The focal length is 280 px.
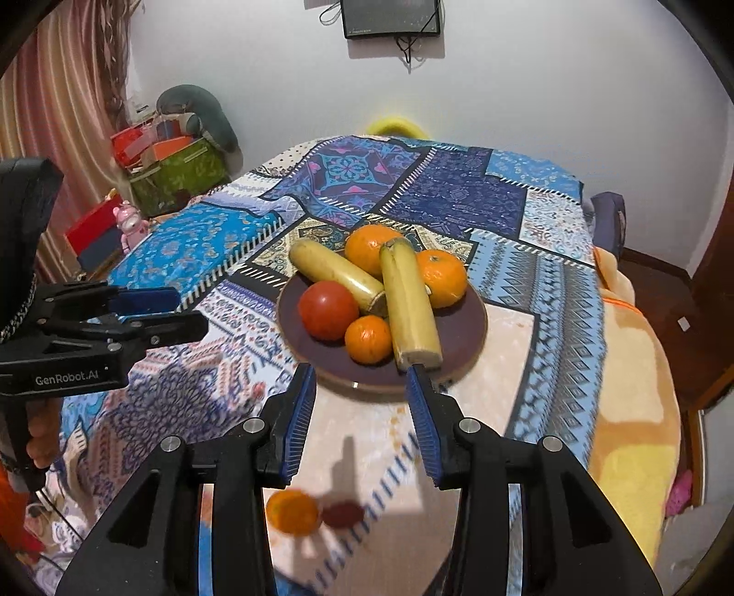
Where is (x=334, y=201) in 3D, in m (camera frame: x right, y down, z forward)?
(-0.038, -0.163, 0.431)

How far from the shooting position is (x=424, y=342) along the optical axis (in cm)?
18.9

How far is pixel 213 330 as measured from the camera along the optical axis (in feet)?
0.890

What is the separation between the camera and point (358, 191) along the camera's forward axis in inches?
17.60

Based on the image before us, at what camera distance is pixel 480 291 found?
0.288 metres

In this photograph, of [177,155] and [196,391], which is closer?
[196,391]

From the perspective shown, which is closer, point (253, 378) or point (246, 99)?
point (253, 378)

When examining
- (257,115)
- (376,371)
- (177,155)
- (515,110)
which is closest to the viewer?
(376,371)

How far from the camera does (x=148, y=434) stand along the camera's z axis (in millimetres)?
185

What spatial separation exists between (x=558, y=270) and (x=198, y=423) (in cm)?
43.2

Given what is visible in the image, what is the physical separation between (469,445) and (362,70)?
1.389 m

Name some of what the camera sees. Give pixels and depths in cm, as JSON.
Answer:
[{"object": "plum", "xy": [343, 514], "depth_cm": 13.9}]

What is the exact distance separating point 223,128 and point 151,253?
1.303m

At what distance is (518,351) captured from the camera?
225 mm

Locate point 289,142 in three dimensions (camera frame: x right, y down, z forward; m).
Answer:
(-0.363, -0.848, 1.294)

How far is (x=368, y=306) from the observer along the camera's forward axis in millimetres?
243

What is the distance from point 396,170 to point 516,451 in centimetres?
50.4

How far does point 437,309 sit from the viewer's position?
0.889ft
